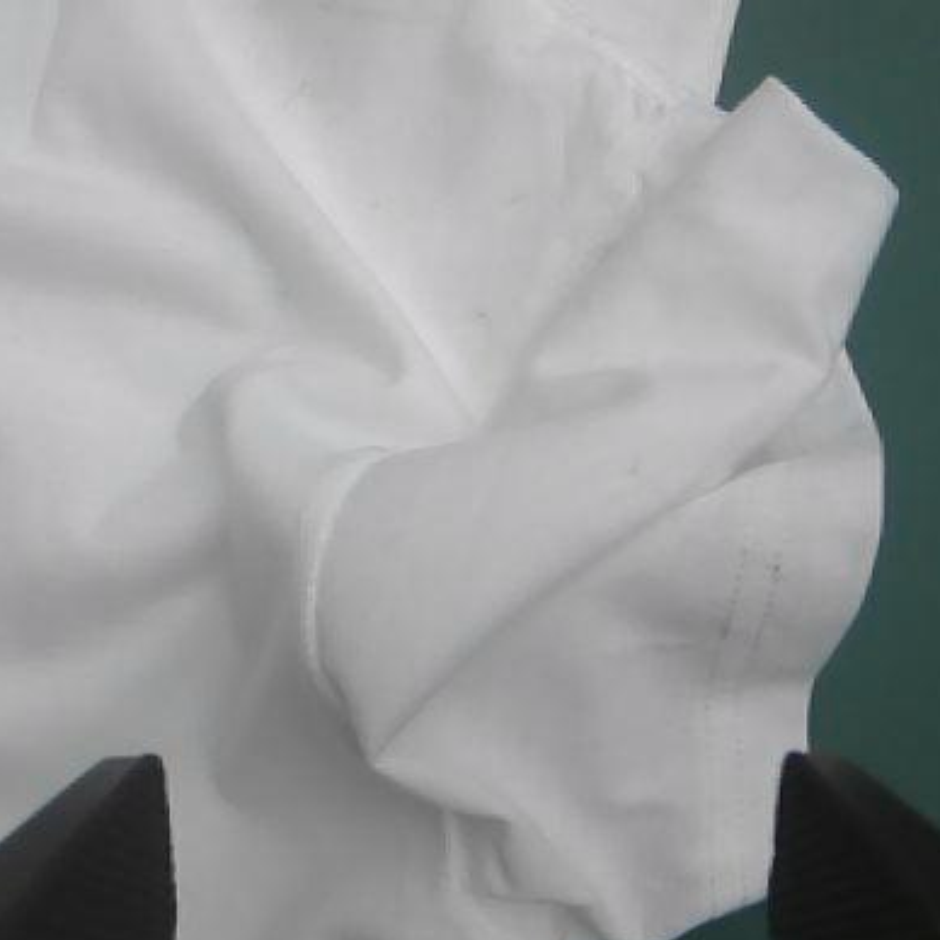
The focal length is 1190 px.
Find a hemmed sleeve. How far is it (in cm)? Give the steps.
Pixel: (585, 604)
Endpoints: (479, 895), (751, 98)
Size in the image = sqrt((751 - 479)**2 + (895 - 98)**2) = 842 px
Real size ~ 16.6 cm
Distance from the camera = focal length * real size / size in the image = 1190 * 16.6 / 842 = 23.5 cm
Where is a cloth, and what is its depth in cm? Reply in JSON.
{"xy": [321, 400], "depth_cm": 24.8}
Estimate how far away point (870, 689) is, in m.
0.250
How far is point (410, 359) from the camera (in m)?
0.247
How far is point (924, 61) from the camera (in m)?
0.255
